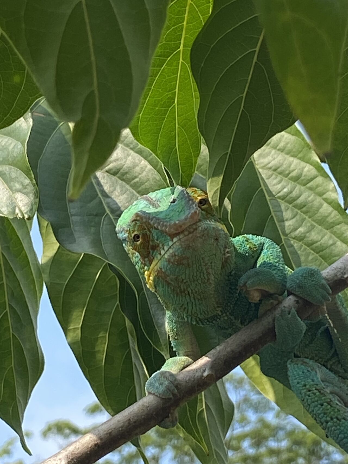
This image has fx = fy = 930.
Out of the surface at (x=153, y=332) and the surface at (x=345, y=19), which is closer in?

The surface at (x=345, y=19) is closer to the camera.

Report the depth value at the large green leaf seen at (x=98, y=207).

0.435 m from the camera.

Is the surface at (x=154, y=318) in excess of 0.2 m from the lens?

yes

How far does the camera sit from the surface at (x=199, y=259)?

About 0.349 m.

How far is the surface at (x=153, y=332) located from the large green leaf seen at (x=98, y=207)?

My estimate is 0.069 m.

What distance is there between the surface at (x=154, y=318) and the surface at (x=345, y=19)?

That's roughly 0.201 m.

